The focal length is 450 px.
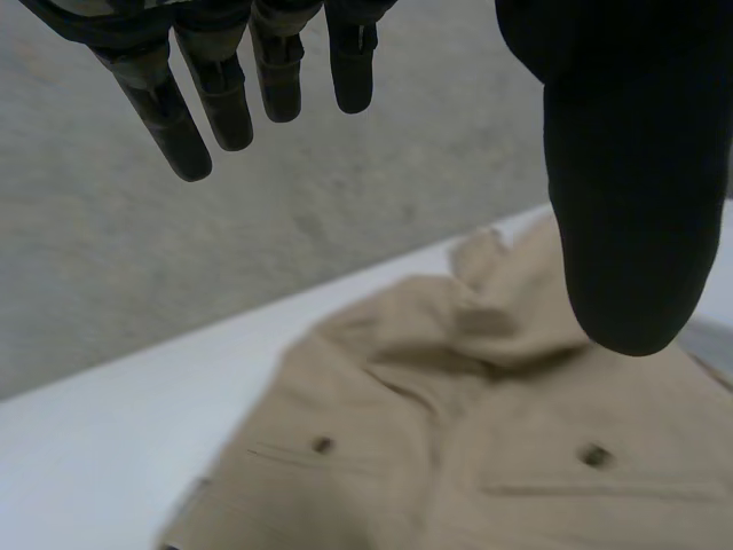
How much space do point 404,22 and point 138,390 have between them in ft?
2.191

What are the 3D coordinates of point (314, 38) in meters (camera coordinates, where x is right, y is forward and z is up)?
(-0.078, 0.659, 0.355)

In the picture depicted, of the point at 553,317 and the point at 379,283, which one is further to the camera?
the point at 379,283

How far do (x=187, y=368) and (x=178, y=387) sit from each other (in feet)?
0.127

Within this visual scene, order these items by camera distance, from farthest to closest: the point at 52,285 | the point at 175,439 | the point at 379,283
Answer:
the point at 379,283
the point at 52,285
the point at 175,439

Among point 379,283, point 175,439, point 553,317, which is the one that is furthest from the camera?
point 379,283

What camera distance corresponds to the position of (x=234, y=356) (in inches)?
24.24

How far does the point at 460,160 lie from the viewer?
0.812 meters

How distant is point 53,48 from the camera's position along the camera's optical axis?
540 mm

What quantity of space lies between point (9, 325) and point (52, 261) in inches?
4.00

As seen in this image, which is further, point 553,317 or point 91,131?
point 91,131

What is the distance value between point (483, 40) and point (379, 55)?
20.2 centimetres

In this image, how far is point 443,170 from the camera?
80.2cm

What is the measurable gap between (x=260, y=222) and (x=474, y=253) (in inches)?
16.13

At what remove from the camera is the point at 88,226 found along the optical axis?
0.601 m

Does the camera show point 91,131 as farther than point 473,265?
Yes

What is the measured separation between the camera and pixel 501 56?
79.0 centimetres

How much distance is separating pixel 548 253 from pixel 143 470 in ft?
1.452

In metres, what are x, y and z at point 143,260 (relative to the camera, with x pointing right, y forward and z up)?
(-0.320, 0.640, 0.026)

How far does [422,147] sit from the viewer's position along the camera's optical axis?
0.774 m

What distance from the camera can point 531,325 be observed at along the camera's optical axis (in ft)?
1.196

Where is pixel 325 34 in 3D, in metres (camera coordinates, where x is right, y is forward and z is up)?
(-0.062, 0.664, 0.363)

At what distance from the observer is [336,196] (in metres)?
0.733
